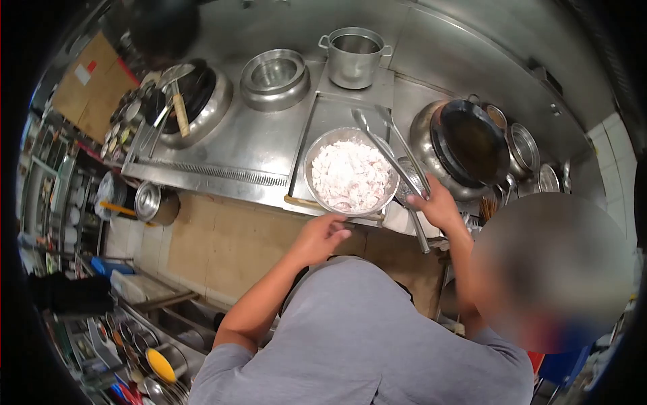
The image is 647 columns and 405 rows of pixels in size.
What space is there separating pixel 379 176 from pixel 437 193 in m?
0.330

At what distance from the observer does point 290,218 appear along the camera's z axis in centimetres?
151.0

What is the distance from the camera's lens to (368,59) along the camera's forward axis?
2.536ft

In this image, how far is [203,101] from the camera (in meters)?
0.799

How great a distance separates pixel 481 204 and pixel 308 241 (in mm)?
960

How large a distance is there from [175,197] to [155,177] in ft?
2.372

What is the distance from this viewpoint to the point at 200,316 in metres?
1.091

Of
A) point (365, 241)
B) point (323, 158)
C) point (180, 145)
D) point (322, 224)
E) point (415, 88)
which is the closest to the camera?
point (322, 224)

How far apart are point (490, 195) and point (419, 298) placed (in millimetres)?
1007

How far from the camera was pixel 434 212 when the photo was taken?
402mm

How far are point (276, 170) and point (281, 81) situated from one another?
542mm

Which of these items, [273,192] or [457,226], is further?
[273,192]

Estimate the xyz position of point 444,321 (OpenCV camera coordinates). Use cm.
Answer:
(85.8, 94.5, 124.7)

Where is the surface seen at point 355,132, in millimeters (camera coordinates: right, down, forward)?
(82, -263, 773)

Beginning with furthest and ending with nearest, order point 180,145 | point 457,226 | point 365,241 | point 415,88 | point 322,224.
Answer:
1. point 365,241
2. point 415,88
3. point 180,145
4. point 322,224
5. point 457,226

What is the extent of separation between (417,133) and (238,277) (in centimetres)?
155.9

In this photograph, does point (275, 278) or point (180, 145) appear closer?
point (275, 278)

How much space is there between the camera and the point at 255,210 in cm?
154.6

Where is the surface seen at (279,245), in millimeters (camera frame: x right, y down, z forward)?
(-403, 336, 1469)

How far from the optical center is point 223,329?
1.073ft

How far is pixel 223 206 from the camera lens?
1.489m

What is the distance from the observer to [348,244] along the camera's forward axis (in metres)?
1.516

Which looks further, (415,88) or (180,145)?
(415,88)
